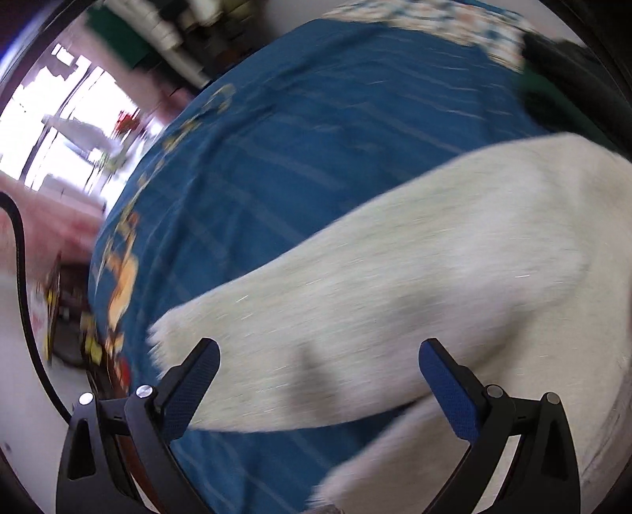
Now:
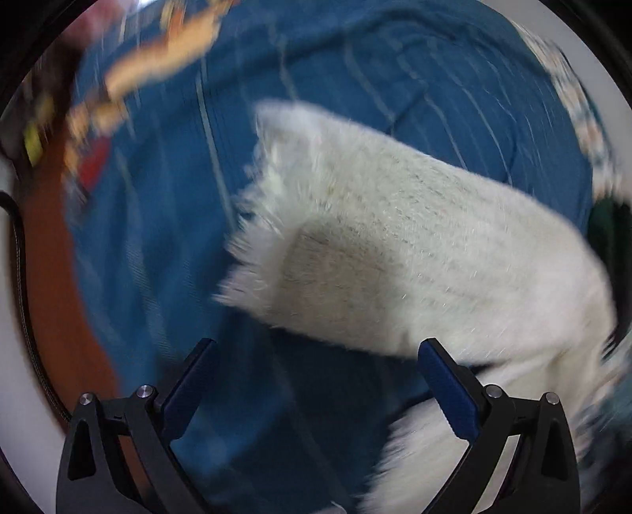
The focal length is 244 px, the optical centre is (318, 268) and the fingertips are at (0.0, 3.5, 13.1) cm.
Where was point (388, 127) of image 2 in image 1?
[223, 273]
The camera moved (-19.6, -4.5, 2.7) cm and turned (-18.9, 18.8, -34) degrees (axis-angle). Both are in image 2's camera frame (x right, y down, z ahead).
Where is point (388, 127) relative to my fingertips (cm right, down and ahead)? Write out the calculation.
Same point in image 1: (223, 273)
Lens distortion: too large to triangulate
Depth by eye ≈ 14.3 cm
Right of the camera ≈ 4.9 cm
Down from the camera ≈ -9.7 cm
From the fingertips = (right, down, depth) − fingertips = (4.9, -9.7, 14.3) − (0.0, 3.5, 13.1) = (4.9, -13.2, 1.2) cm
Is that point where the fingertips would close? no
